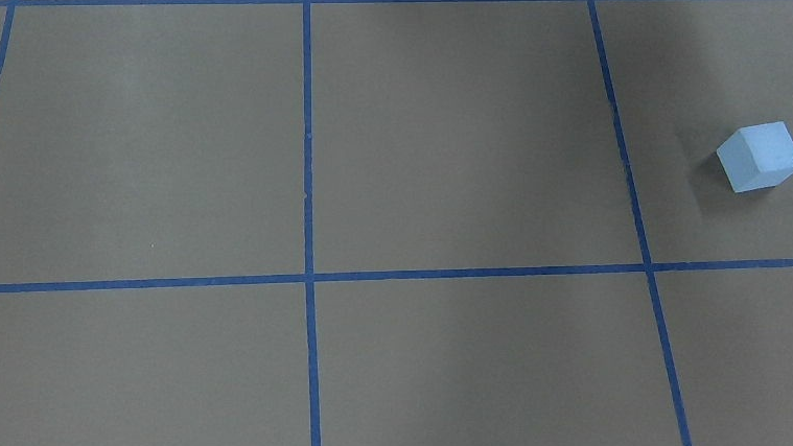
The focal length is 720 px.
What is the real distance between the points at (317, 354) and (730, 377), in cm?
46.5
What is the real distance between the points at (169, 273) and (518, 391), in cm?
41.4
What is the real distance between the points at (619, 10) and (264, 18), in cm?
49.8
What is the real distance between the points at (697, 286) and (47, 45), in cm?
86.8
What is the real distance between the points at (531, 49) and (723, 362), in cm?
45.5
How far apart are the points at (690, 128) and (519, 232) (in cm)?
27.9
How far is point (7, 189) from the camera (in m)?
0.86
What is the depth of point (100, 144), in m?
0.89
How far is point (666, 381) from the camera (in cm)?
80.6
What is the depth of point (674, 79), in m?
0.97
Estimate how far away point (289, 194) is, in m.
0.88
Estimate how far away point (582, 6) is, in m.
1.02
